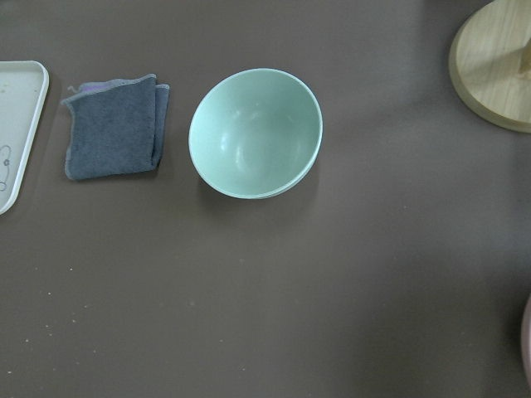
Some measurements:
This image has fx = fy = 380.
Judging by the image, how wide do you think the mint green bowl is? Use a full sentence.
The width across the mint green bowl works out to 13 centimetres.
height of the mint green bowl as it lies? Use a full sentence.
In this pose, the height of the mint green bowl is 5 centimetres.
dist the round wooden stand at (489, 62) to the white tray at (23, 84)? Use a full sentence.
The estimated distance from the white tray at (23, 84) to the round wooden stand at (489, 62) is 58 centimetres.
